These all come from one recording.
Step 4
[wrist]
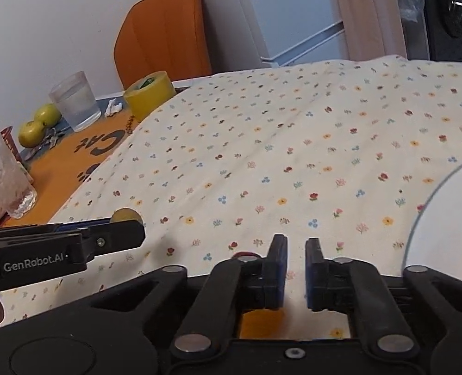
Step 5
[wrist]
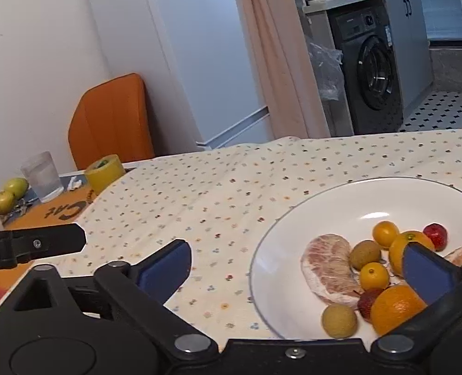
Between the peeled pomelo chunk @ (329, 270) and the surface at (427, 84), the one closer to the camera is the peeled pomelo chunk @ (329, 270).
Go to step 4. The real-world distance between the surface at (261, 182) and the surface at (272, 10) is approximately 77.3 centimetres.
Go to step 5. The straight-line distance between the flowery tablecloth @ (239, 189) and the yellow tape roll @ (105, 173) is 30.6 centimetres.
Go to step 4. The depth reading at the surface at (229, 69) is 113.2 centimetres.
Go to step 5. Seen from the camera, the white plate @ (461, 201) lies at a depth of 25.6 centimetres.
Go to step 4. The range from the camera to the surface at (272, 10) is 89.0 centimetres.
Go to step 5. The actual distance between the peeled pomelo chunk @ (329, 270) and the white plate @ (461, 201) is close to 13.4 centimetres.
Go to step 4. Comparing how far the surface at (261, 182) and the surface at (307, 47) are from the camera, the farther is the surface at (307, 47).
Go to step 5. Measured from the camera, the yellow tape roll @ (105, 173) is 65.0 centimetres away.
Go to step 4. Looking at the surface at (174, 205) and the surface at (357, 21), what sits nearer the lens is the surface at (174, 205).
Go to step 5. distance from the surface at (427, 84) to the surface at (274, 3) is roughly 171.0 centimetres
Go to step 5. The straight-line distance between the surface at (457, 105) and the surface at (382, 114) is 76.4 centimetres.
